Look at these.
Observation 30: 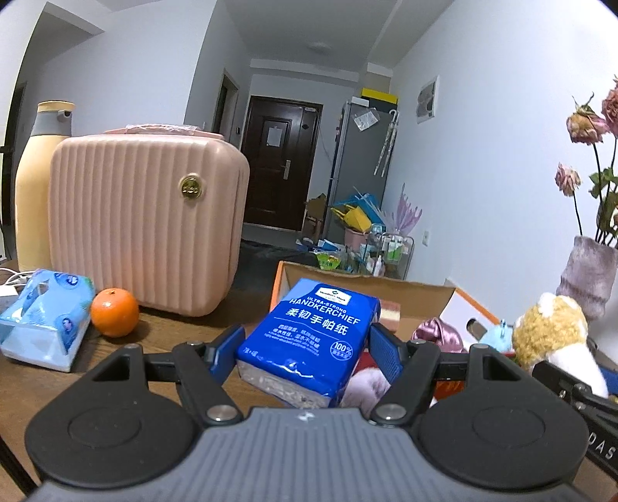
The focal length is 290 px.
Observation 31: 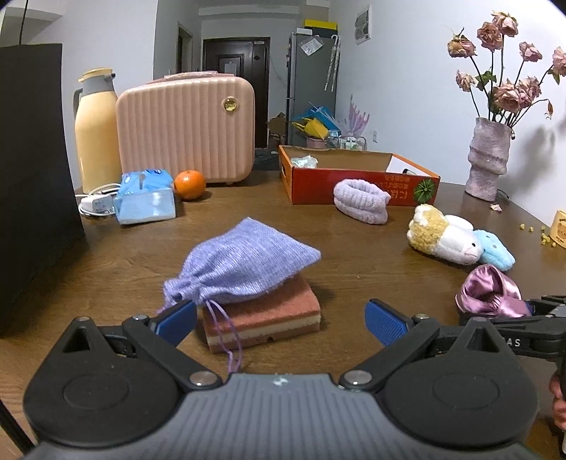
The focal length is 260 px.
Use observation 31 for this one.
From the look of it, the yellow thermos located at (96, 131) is 18.0 in from the camera.
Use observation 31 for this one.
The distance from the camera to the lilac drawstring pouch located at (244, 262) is 7.8 in.
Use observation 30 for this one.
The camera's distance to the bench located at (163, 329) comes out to 13.0 in.
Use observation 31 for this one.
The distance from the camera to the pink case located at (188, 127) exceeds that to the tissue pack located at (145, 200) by 3.9 in.
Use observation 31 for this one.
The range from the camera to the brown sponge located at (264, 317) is 7.9 in.
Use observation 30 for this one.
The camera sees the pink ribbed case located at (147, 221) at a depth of 12.2 in.
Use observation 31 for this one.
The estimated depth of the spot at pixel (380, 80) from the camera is 64.9 in.
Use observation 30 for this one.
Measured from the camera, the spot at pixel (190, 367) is 3.3 in away.
